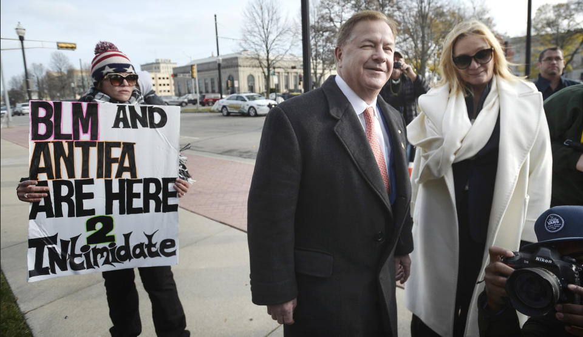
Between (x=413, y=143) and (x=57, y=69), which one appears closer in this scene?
(x=413, y=143)

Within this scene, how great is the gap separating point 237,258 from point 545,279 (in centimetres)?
292

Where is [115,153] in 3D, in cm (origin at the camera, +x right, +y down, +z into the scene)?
(-105, -9, 218)

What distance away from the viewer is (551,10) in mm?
32969

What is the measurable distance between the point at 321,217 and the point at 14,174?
30.0 ft

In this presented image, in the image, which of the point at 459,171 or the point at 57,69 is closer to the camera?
the point at 459,171

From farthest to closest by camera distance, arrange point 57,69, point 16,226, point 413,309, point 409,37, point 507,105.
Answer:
point 57,69, point 409,37, point 16,226, point 413,309, point 507,105

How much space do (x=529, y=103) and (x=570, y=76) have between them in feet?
232

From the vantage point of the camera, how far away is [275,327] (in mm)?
2646

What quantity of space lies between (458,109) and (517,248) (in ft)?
2.76

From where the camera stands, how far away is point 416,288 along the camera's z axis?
2.36m

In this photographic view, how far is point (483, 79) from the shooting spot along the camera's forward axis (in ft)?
6.97

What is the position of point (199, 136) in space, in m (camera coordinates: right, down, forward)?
(-3.72, -1.31, 14.78)

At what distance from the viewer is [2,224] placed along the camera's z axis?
4.88 metres

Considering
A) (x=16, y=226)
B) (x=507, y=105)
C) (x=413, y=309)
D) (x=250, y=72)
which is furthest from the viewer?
(x=250, y=72)

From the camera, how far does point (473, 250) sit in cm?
212

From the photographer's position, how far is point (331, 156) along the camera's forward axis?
4.78 feet

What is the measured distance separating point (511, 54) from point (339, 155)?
30.3 feet

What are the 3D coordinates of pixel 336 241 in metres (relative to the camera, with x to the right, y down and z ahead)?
(0.19, 0.30, 1.51)

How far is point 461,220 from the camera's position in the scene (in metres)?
2.13

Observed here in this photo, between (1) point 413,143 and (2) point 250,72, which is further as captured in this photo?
(2) point 250,72

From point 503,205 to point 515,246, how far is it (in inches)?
10.9

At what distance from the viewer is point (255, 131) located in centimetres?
1530
